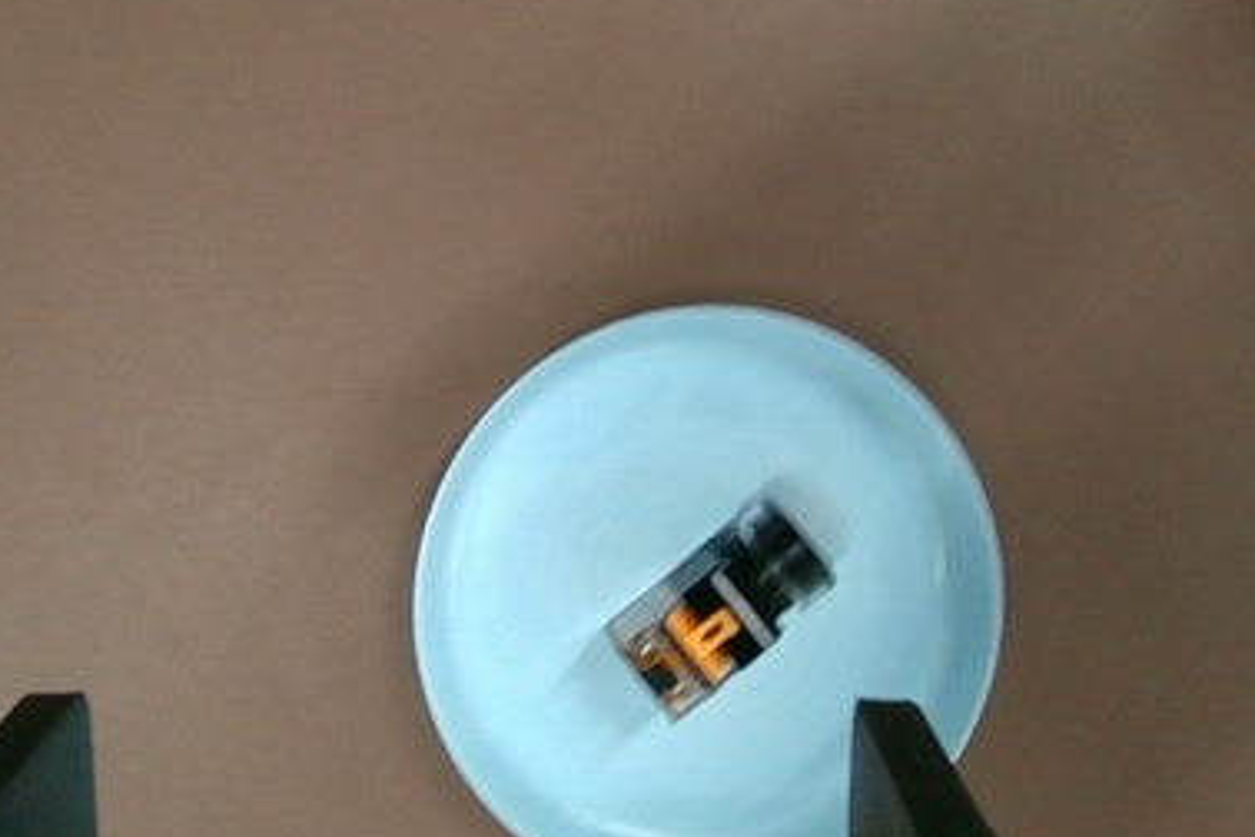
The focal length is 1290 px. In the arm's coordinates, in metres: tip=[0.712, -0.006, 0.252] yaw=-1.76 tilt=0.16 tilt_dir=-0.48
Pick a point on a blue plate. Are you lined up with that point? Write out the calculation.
Blue plate: at (579, 752)
Going straight down, the gripper lands at: (490, 530)
Offset right in the picture ~ 0.027 m
Offset up in the picture ~ -0.072 m
Picture right, in the arm's axes = (cos(yaw), sin(yaw)) = (cos(-1.76), sin(-1.76)) = (-0.188, -0.982)
Picture up, in the arm's axes = (-sin(yaw), cos(yaw)) = (0.982, -0.188)
Move = offset right * picture right + offset up * picture up = 0.027 * (-0.188, -0.982) + (-0.072) * (0.982, -0.188) = (-0.076, -0.013) m
Target = tip + move = (0.712, -0.006) + (-0.076, -0.013) = (0.636, -0.019) m
Distance to move = sqrt((-0.076)**2 + (-0.013)**2) = 0.077 m
Lined up (within 0.02 m)? 0.077 >= 0.02, so no
